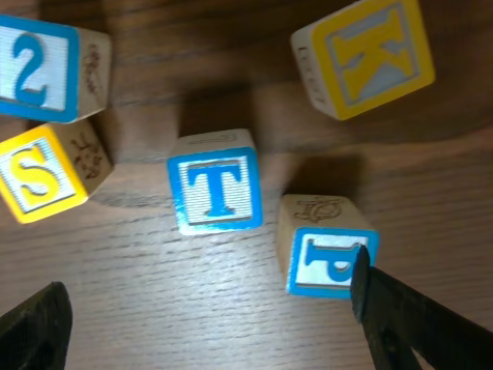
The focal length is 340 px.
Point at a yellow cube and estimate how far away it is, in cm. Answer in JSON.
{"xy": [48, 167], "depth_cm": 11.4}
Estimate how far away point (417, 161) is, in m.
0.139
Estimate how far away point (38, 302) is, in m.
0.074
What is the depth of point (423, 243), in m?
0.153
